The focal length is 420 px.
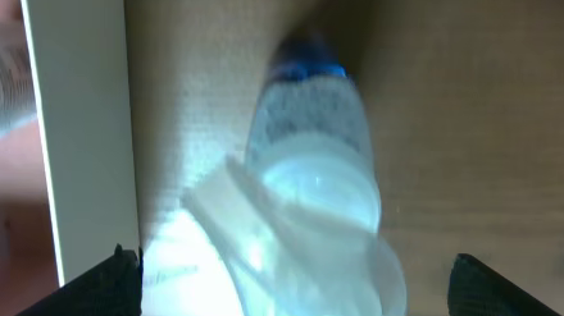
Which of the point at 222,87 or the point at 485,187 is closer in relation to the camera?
the point at 222,87

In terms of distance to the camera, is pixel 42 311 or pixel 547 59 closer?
pixel 42 311

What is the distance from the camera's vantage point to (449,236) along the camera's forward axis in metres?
0.271

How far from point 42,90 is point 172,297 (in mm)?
181

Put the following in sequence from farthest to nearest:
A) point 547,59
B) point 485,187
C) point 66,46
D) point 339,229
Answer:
1. point 485,187
2. point 547,59
3. point 66,46
4. point 339,229

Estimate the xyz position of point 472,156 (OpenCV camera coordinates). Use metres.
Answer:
(0.117, -0.001, 0.251)

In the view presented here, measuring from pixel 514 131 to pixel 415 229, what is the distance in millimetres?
86

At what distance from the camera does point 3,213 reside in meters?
0.264

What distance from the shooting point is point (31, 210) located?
26.4 centimetres

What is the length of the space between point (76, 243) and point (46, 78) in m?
0.072

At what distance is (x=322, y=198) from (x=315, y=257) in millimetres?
17

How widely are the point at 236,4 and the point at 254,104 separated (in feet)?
0.184

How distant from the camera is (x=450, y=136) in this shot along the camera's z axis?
24.7 cm

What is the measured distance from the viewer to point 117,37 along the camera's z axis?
0.216 meters

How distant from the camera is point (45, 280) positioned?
25.3cm

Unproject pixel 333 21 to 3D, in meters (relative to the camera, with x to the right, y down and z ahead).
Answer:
(0.029, -0.076, 0.224)

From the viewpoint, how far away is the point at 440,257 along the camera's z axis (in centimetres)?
27.6

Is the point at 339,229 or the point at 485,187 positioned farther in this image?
the point at 485,187

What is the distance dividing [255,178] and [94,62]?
11.1cm

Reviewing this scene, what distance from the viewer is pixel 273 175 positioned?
12.5 cm

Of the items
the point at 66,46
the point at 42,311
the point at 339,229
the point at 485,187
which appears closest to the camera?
the point at 42,311

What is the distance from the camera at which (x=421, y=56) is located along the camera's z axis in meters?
0.230

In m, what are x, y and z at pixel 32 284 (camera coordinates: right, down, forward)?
(-0.145, 0.074, 0.249)
